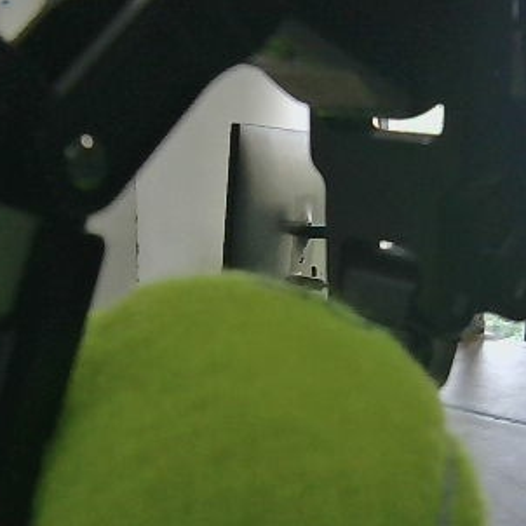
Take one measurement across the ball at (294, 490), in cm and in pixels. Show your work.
Physical span: about 7.2 cm
Edge pixels: (37, 490), (479, 490)
Span in the image = 479 - 37 = 442 px
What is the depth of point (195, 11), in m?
0.110
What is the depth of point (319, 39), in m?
0.130
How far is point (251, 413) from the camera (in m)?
0.121
